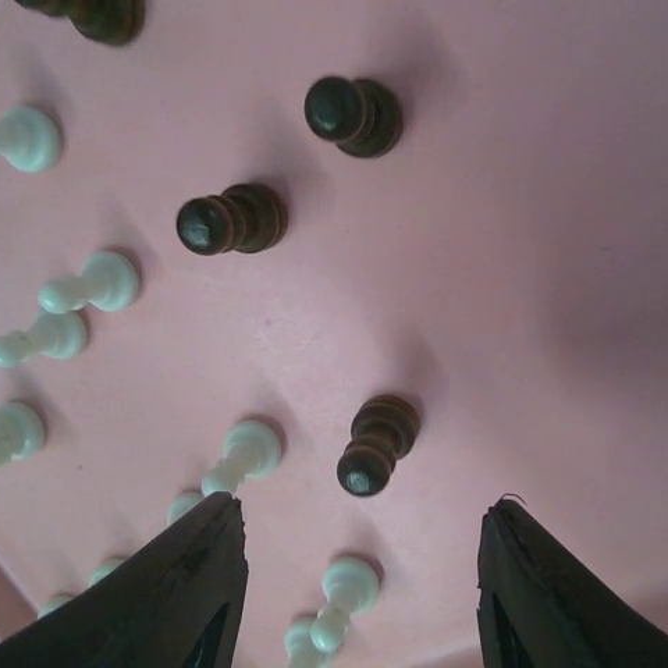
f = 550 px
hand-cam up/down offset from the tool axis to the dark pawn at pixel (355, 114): 65 millimeters up
